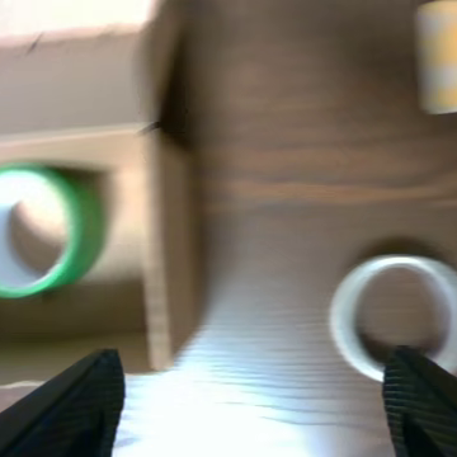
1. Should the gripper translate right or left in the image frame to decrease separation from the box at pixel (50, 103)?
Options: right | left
left
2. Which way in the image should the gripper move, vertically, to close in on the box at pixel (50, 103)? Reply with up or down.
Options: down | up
up
